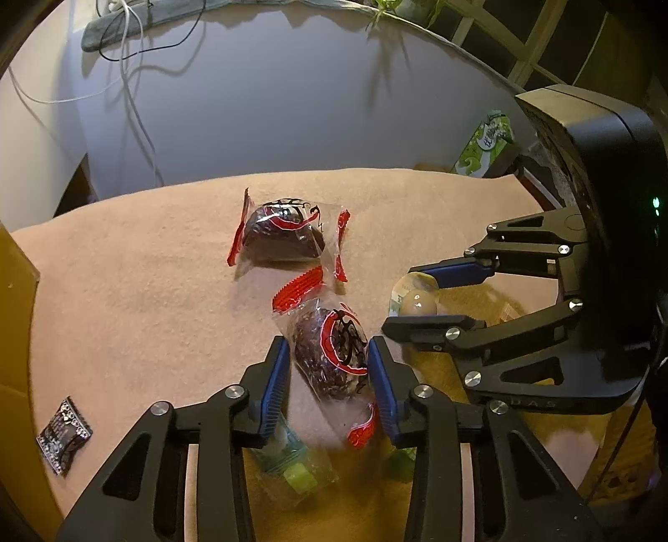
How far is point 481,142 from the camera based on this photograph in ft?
2.162

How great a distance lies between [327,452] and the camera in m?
0.109

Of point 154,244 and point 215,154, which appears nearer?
point 154,244

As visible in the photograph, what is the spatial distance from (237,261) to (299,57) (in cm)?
51.0

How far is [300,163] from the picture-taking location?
2.123 ft

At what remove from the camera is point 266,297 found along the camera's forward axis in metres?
0.146

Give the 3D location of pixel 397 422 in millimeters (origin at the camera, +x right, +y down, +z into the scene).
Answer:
(21, 44, 68)

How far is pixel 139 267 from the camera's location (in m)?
0.132

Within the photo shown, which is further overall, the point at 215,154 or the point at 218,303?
the point at 215,154

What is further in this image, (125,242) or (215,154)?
(215,154)

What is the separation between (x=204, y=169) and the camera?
1.810ft

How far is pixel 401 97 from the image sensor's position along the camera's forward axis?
1.771ft

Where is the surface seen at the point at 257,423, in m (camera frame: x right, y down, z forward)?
(-0.022, 0.044, 0.067)

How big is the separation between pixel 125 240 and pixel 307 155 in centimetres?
58.6

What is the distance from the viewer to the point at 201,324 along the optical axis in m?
0.127

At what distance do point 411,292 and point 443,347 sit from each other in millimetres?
51

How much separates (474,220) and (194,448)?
0.310 metres

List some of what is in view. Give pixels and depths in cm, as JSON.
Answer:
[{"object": "green printed pack", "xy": [487, 144], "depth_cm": 64.5}, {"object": "pale wall", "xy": [292, 104], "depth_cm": 48.9}]
